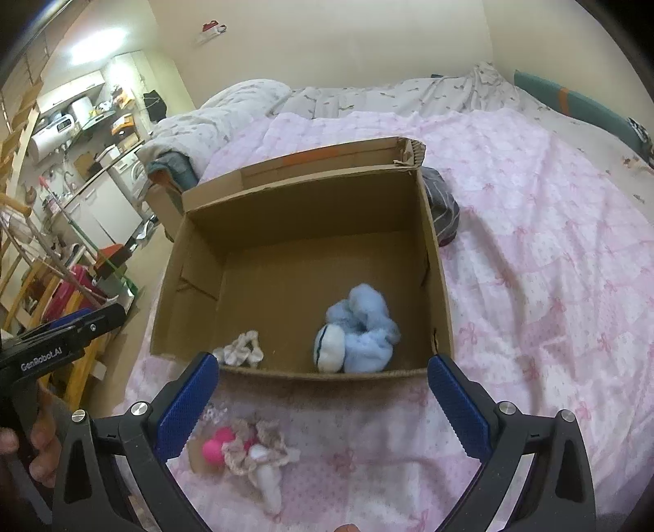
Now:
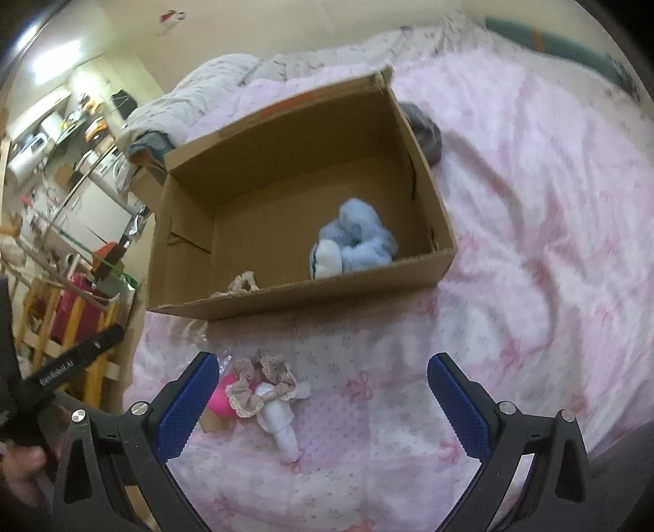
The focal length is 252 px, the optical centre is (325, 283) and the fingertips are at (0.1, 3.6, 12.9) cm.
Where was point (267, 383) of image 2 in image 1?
[260, 445]
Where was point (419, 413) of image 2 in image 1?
[395, 490]
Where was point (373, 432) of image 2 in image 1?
[351, 499]
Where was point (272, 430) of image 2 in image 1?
[261, 487]
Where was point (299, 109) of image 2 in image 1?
[323, 177]
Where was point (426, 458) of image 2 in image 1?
[395, 526]
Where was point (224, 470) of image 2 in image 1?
[211, 508]
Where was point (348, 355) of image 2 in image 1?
[339, 432]
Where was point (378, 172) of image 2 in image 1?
[392, 250]
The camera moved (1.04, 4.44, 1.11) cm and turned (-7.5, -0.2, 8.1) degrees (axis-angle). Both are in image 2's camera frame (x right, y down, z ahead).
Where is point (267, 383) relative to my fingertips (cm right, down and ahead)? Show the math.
Same point in image 1: (260, 445)
Lens distortion: too large to triangulate
Depth ≈ 19.8 cm
Right of the camera ≈ -4.9 cm
Down from the camera ≈ 8.4 cm
Offset = (right, down, depth) - fingertips = (-4.9, 8.4, 19.8) - (0.1, 3.6, 12.9) = (-5.0, 4.8, 6.9) cm
Between the fingers? no
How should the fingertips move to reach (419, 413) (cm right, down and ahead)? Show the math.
Same point in image 1: (395, 490)
Lens distortion: too large to triangulate
Depth ≈ 16.3 cm
Right of the camera ≈ 7.2 cm
Down from the camera ≈ 9.8 cm
Offset = (right, down, depth) - fingertips = (7.2, 9.8, 16.3) - (0.1, 3.6, 12.9) = (7.1, 6.2, 3.4) cm
Between the fingers? no
